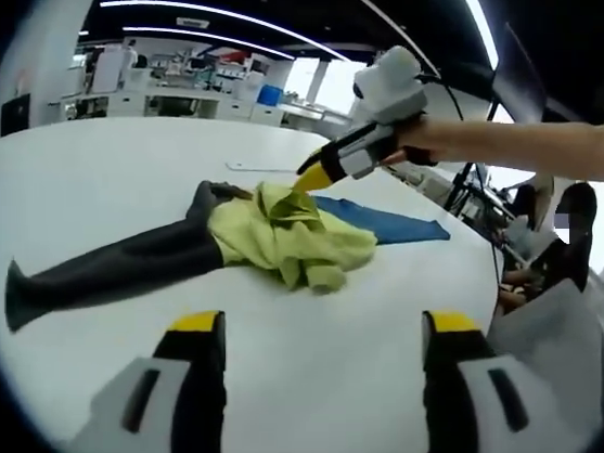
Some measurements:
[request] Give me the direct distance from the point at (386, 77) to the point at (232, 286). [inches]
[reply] 11
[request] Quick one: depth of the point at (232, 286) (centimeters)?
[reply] 24
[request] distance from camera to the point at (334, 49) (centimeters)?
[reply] 451
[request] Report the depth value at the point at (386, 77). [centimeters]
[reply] 18
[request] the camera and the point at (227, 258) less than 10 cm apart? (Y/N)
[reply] N
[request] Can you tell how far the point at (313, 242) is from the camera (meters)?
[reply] 0.30
